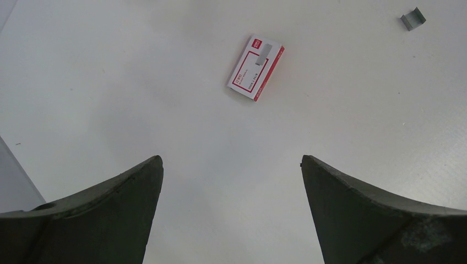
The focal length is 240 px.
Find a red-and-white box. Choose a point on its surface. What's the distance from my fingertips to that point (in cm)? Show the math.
Where the fingertips would meet: pixel (232, 161), depth: about 14.9 cm
Red-and-white box: pixel (263, 50), depth: about 27.1 cm
Forward = object depth - fingertip depth = 27.1 - 14.9 = 12.2 cm
Right of the fingertips: about 3.4 cm
Down from the fingertips: about -11.2 cm
Straight-line distance = sqrt(forward^2 + right^2 + down^2) = sqrt(12.2^2 + 3.4^2 + (-11.2)^2) = 16.9 cm
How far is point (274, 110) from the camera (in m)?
0.27
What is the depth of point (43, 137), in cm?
39.6
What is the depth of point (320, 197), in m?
0.12
